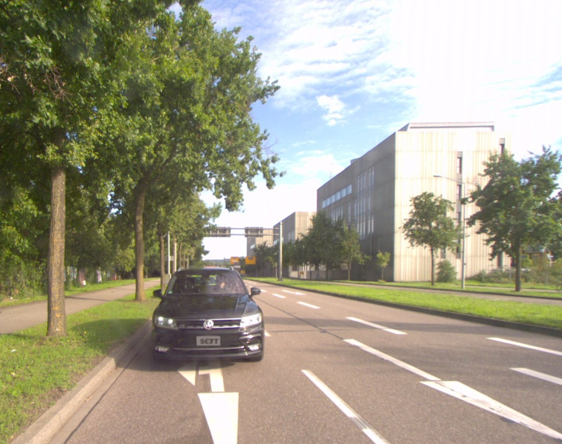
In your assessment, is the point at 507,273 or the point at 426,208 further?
the point at 507,273

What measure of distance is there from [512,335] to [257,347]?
7.49m

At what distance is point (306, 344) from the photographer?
7960 millimetres

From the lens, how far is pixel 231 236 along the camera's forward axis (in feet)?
138

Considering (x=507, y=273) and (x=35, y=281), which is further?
(x=507, y=273)

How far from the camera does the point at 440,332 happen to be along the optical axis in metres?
10.1

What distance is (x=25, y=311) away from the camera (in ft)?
35.7

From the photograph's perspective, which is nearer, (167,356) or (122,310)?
(167,356)

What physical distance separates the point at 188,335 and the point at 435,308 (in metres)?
10.7

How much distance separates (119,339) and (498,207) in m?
29.9

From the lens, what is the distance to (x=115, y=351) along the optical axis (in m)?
5.96

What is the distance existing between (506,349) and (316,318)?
5.39m

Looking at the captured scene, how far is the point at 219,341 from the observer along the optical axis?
16.3ft

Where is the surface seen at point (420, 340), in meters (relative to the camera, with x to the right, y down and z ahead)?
(3.06, 2.76, 8.74)

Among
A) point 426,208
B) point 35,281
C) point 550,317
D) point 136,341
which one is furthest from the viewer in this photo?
point 426,208

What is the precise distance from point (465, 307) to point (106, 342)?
38.3 feet

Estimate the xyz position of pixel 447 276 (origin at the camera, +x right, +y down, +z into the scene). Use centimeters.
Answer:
(2254, 814, 5636)

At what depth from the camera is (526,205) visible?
29070mm

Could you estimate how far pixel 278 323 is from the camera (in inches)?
427

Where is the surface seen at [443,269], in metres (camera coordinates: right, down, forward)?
(22.15, 7.27, 56.72)

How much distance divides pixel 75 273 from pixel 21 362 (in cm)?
2377

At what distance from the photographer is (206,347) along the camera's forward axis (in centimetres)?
495

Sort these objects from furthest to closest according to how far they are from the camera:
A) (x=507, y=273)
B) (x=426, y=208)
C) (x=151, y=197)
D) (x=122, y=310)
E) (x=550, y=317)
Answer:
(x=507, y=273)
(x=426, y=208)
(x=151, y=197)
(x=122, y=310)
(x=550, y=317)
